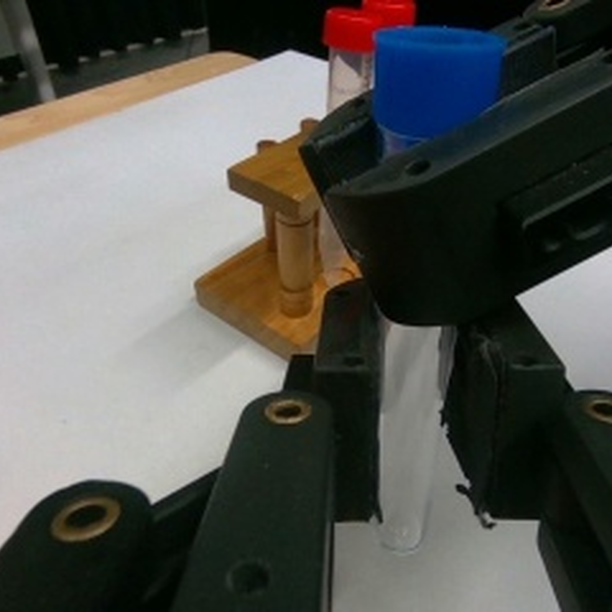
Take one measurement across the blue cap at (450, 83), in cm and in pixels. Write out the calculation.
Actual size ≈ 1.4 cm
Edges: (376, 80), (498, 85)
Apparent size = √((498 - 376)² + (85 - 80)²) = 122 px
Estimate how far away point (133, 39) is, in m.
2.183
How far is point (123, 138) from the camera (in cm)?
39.7
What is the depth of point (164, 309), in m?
0.268
